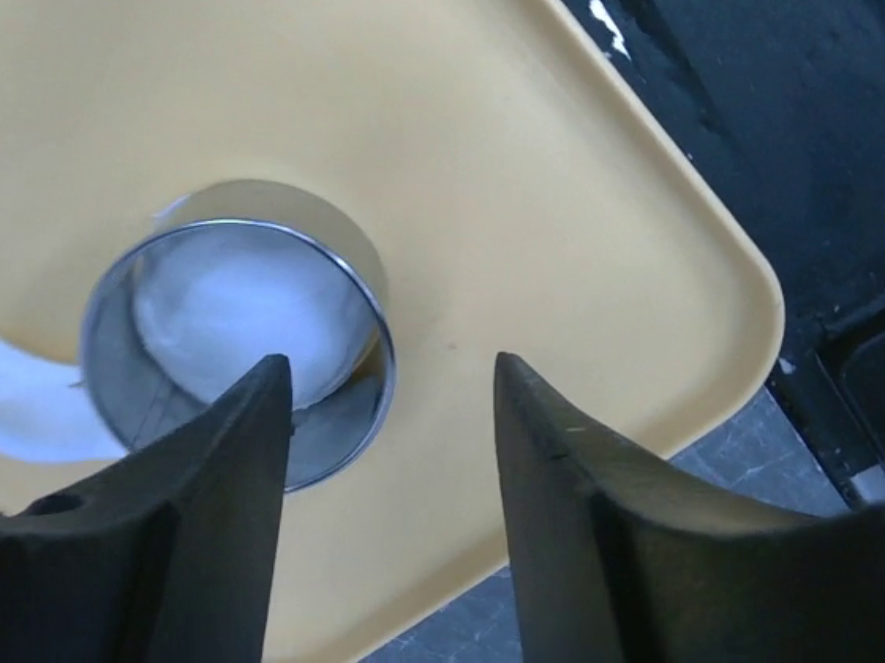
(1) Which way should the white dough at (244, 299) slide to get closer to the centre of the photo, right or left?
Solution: right
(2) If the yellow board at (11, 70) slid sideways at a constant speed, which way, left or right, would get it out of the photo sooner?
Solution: left
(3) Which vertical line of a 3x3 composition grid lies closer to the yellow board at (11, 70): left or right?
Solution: left
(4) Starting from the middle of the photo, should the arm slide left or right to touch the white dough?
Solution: left
